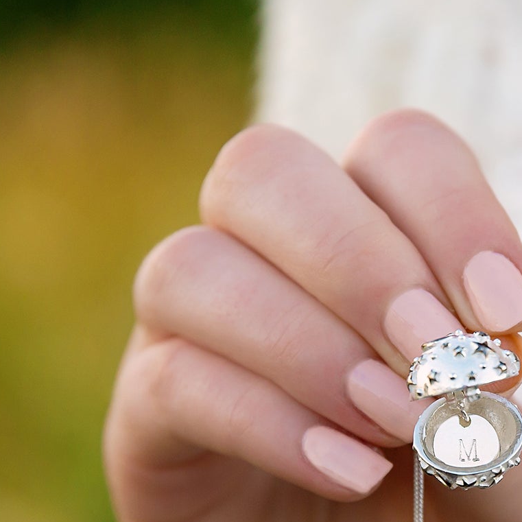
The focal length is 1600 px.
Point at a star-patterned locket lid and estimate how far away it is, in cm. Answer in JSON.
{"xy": [459, 364], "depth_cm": 24.0}
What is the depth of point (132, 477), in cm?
31.2
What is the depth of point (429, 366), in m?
0.242
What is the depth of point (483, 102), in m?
0.354
